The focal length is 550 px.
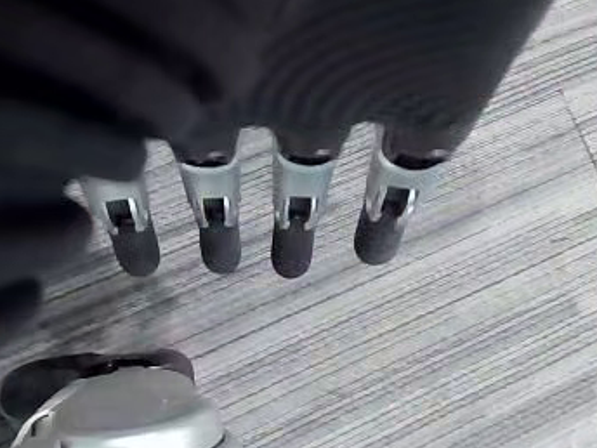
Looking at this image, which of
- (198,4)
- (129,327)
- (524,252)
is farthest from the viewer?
(524,252)

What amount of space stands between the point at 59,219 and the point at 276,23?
0.055m

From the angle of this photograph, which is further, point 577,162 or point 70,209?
point 577,162

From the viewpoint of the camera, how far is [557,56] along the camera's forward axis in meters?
0.718

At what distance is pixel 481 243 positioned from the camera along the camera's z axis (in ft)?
2.084

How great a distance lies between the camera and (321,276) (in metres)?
0.586

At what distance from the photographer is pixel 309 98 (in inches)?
4.01

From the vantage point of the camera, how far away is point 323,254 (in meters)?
0.591

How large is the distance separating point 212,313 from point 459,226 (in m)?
0.287

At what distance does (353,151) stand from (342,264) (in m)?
0.125

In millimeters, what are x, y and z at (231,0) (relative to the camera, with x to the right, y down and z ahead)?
(-8, -25, 69)

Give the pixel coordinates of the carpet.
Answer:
(533,447)

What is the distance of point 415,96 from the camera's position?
0.104 metres

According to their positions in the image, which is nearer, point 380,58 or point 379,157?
point 380,58

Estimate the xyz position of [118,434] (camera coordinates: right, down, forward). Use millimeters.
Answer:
(-81, 95, 231)

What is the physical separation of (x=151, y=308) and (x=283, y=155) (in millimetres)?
429

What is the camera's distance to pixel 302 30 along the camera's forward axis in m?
0.083

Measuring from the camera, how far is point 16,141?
83 mm
